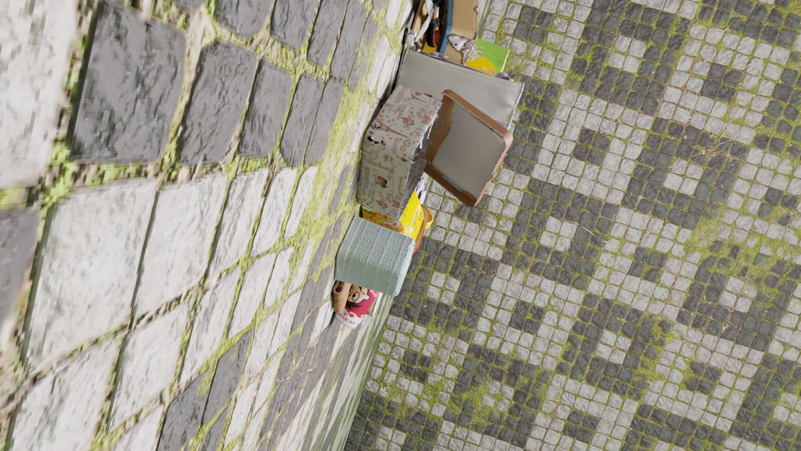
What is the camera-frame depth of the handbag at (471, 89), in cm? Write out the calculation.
Edges: (403, 60), (517, 105)
Physical size across the view ≈ 20.5 cm
Size in pixels = √((517 - 403)² + (105 - 60)²) = 123 px
Focal length ≈ 570 px
Distance from the camera = focal length × physical size / size in pixels = 570 × 20.5 / 123 = 95.0 cm
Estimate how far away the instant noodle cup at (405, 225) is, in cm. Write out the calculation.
Edges: (361, 209), (418, 248)
Physical size across the view ≈ 12.6 cm
Size in pixels = √((418 - 361)² + (248 - 209)²) = 69 px
Distance from the camera = focal length × physical size / size in pixels = 570 × 12.6 / 69 = 104.1 cm
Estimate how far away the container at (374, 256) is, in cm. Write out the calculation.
Edges: (339, 246), (407, 271)
Physical size across the view ≈ 12.1 cm
Size in pixels = √((407 - 339)² + (271 - 246)²) = 72 px
Distance from the camera = focal length × physical size / size in pixels = 570 × 12.1 / 72 = 95.8 cm
